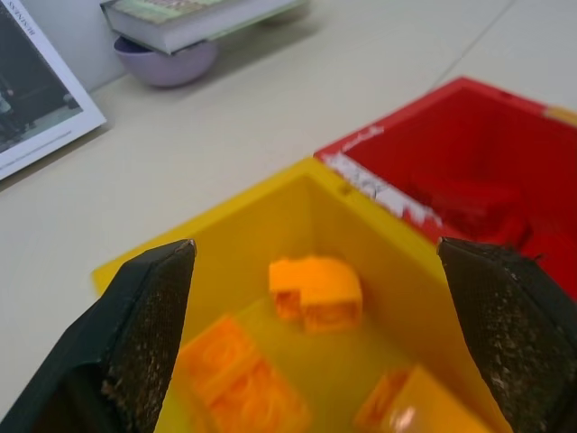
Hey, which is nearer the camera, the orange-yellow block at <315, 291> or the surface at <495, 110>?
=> The orange-yellow block at <315, 291>
